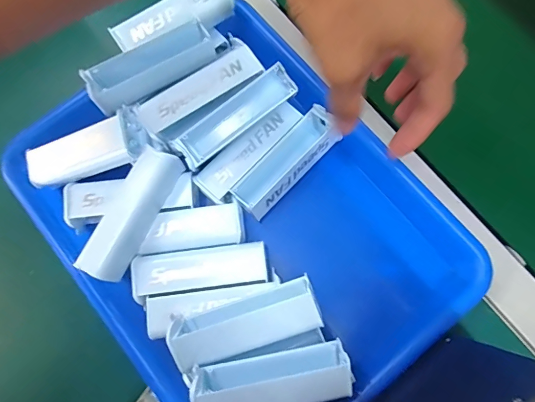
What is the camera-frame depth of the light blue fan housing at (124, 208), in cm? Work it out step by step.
Edge pixels: (167, 153), (95, 278)
True size across the line of sight ≈ 10.8 cm
Size in pixels = √((167 − 95)² + (278 − 153)²) = 144 px
Focal length ≈ 380 px
Distance from the camera = focal length × true size / size in pixels = 380 × 10.8 / 144 = 28.5 cm
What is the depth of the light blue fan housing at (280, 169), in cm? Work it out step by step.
Edge pixels: (331, 116), (242, 206)
True size across the line of sight ≈ 10.2 cm
Size in pixels = √((331 − 242)² + (206 − 116)²) = 127 px
Distance from the camera = focal length × true size / size in pixels = 380 × 10.2 / 127 = 30.5 cm
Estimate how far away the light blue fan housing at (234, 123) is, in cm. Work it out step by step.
Edge pixels: (183, 156), (289, 77)
True size across the line of sight ≈ 10.3 cm
Size in pixels = √((289 − 183)² + (156 − 77)²) = 132 px
Distance from the camera = focal length × true size / size in pixels = 380 × 10.3 / 132 = 29.7 cm
